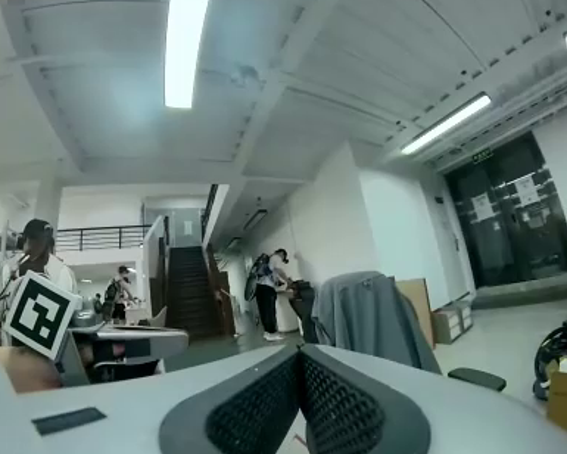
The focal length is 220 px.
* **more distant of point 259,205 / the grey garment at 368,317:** point 259,205
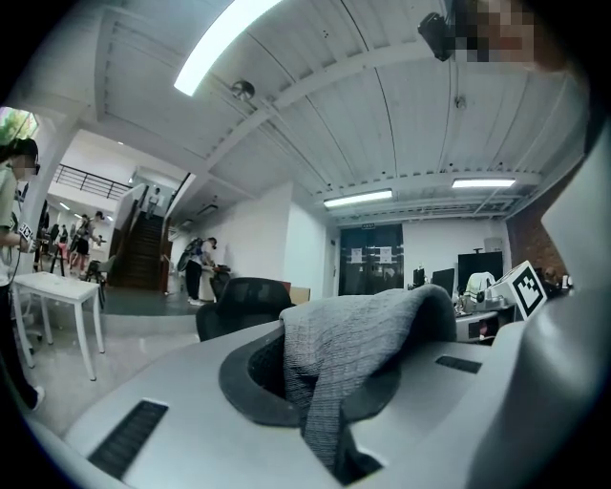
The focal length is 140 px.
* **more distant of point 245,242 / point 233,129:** point 245,242
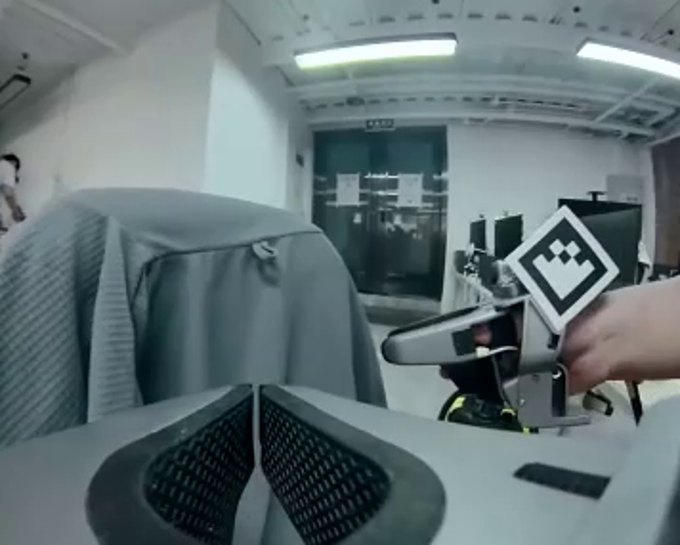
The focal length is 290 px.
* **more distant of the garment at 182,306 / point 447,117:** point 447,117
